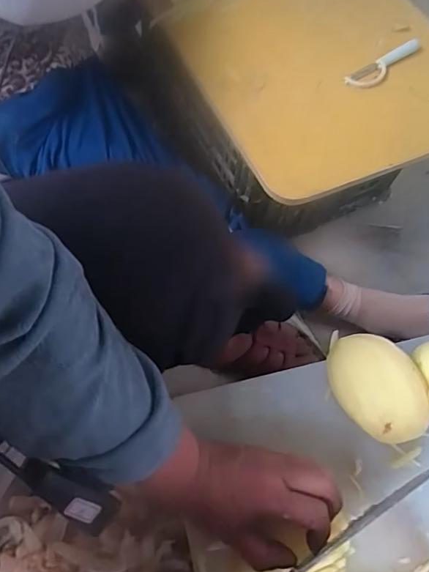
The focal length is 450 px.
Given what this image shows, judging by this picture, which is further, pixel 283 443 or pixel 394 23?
pixel 394 23

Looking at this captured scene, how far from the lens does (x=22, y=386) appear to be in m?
0.243

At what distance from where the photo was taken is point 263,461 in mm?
381

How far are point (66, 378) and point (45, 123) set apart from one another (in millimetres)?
437

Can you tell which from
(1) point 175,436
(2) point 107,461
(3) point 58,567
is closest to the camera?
(2) point 107,461

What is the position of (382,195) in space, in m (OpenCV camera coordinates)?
(0.338, -0.183, 0.916)

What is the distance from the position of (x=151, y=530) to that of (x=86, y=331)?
0.433 metres

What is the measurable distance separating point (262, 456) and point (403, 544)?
148 mm

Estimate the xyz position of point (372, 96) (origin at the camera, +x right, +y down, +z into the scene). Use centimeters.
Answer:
(22.6, -27.2, 64.5)

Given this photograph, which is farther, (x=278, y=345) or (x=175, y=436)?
(x=278, y=345)

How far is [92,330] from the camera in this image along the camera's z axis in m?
0.256

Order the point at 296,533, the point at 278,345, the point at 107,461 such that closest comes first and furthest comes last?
the point at 107,461 < the point at 296,533 < the point at 278,345

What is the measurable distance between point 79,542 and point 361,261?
64.6 centimetres

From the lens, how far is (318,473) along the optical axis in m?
0.369

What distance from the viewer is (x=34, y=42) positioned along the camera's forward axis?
1.856 ft

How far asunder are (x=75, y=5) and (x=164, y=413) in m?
0.430

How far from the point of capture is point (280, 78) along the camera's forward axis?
2.063 ft

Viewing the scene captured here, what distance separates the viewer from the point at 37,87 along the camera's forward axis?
0.589 metres

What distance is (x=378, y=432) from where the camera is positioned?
0.408 m

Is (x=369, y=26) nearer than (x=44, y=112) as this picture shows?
No

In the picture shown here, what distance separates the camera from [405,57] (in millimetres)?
686

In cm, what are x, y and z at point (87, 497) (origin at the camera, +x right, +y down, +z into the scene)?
(-8.8, 14.6, 31.4)

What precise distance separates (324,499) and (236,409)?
0.111 m
